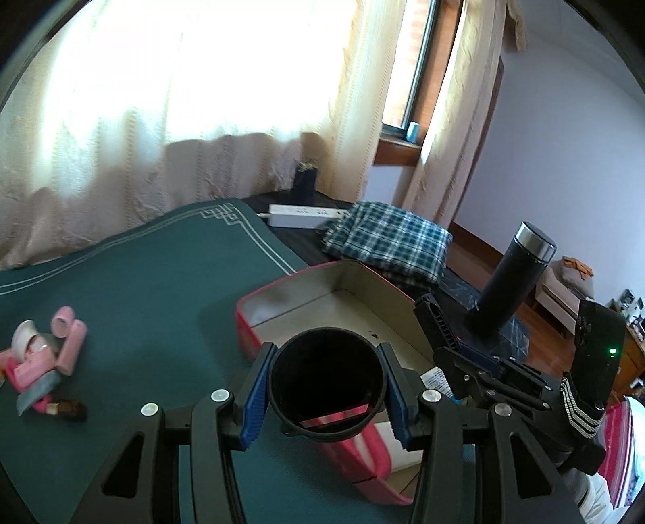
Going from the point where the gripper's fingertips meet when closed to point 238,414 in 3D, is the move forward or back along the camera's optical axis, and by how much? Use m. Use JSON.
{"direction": "back", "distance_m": 0.061}

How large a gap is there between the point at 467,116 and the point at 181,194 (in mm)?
1242

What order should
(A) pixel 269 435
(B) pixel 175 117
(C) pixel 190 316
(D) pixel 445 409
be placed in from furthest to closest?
1. (B) pixel 175 117
2. (C) pixel 190 316
3. (A) pixel 269 435
4. (D) pixel 445 409

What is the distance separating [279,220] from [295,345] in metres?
0.40

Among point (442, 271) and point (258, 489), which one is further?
point (442, 271)

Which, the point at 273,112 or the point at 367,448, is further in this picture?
the point at 273,112

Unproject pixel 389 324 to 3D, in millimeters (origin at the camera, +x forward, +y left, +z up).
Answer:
(324, -85, -56)

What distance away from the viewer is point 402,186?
112.7 cm

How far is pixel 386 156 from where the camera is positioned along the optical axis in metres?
0.91

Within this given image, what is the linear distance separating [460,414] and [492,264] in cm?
283.9

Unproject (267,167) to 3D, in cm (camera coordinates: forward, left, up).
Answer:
(54.4, 14.4, 28.2)

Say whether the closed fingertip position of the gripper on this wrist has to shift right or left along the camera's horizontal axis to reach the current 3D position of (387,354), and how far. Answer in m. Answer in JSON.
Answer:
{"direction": "right", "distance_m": 0.027}

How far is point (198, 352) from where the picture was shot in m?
0.24

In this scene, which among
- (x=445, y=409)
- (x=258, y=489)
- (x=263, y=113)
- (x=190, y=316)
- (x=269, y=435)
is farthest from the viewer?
(x=263, y=113)

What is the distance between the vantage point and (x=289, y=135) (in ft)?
1.69

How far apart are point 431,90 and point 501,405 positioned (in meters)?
1.34

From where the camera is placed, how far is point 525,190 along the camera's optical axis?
172.0 centimetres

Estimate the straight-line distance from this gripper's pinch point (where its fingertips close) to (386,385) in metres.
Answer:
0.05

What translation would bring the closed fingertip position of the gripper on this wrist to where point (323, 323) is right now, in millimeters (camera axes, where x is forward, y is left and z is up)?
(179, 4, -16)

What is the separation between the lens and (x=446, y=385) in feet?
0.76

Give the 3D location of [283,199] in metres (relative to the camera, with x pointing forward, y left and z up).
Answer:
(0.574, 0.104, 0.205)

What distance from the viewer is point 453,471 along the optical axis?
0.139 ft

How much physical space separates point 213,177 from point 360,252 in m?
0.36

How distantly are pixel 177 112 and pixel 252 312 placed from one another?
0.39 meters

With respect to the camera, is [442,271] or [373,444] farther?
[442,271]

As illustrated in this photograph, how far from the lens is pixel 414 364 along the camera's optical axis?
0.927 feet

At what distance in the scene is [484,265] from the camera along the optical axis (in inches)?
88.75
